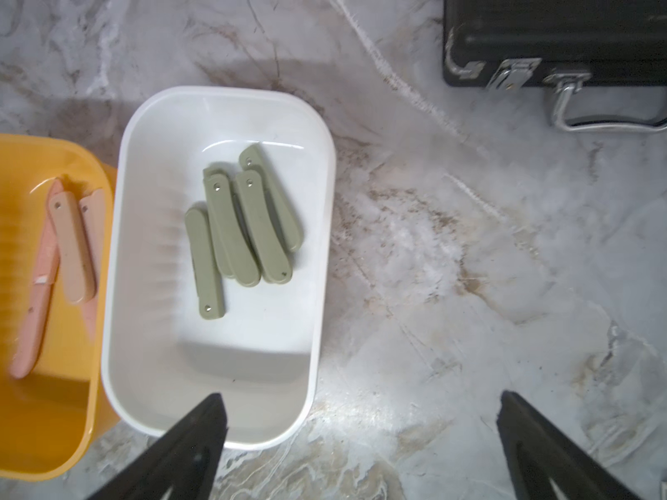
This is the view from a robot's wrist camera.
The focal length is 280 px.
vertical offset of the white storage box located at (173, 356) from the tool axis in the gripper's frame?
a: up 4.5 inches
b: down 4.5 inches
b
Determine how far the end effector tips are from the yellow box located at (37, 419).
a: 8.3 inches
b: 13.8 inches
b
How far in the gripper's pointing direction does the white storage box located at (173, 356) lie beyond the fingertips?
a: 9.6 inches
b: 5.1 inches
b
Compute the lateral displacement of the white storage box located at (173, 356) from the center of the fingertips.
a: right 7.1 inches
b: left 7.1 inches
b
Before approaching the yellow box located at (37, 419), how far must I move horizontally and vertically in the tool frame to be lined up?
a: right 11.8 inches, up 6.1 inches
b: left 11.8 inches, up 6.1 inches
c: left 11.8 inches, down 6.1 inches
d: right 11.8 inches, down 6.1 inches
c
